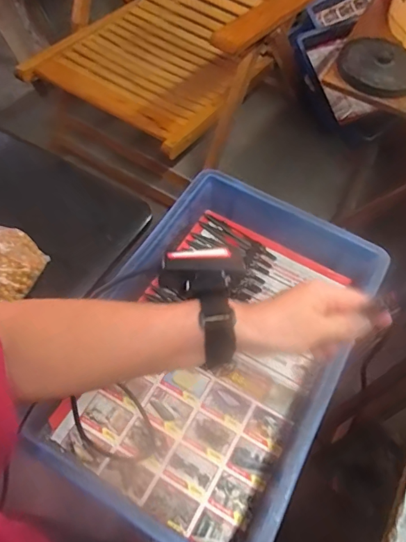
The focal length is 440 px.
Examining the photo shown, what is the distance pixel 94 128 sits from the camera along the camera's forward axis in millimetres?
1400

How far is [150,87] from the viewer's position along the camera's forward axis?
3.616ft

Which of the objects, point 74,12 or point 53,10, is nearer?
point 74,12

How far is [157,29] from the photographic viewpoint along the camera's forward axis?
3.951ft

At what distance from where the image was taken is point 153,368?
1.135 ft

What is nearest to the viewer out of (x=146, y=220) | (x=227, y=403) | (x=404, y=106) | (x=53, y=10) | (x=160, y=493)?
(x=160, y=493)

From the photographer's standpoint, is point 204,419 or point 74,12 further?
point 74,12

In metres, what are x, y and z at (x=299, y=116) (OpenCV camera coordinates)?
(0.310, -0.494, 1.414)

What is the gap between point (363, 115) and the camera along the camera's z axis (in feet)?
4.203

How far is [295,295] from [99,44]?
1.058m

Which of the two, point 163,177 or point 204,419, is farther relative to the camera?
point 163,177

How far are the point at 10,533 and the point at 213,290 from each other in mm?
290

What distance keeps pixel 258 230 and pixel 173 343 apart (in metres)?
0.370

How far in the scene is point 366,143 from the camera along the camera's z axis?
1.321 metres

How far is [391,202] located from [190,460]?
0.842 metres

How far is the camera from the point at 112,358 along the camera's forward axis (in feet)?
1.077

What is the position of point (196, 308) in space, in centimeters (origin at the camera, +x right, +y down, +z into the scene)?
(-0.5, 3.0, 34.1)

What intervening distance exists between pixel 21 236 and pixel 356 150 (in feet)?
3.577

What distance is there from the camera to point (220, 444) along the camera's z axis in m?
0.513

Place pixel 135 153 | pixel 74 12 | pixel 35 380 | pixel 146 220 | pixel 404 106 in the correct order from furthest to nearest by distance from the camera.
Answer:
1. pixel 135 153
2. pixel 74 12
3. pixel 404 106
4. pixel 146 220
5. pixel 35 380

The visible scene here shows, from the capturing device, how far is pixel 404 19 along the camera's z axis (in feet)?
2.692

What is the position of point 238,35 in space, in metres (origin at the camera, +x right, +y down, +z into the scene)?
(0.066, -0.436, 0.824)

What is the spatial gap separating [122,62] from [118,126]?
254mm
